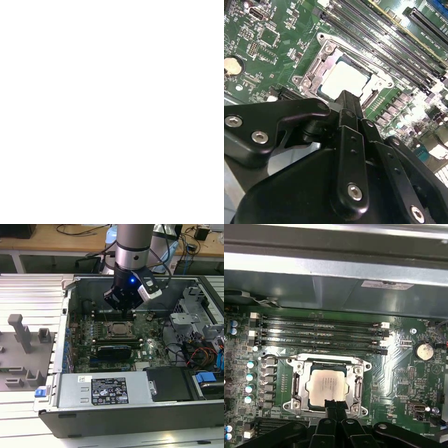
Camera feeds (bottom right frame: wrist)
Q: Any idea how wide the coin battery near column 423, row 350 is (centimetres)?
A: Approximately 2.3 centimetres
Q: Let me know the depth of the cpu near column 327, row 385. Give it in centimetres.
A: Approximately 21.7 centimetres
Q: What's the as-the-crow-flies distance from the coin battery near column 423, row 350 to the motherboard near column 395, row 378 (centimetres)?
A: Approximately 4.7 centimetres
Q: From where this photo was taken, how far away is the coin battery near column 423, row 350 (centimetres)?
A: Approximately 22.0 centimetres
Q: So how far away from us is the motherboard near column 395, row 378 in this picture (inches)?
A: Approximately 8.9 inches
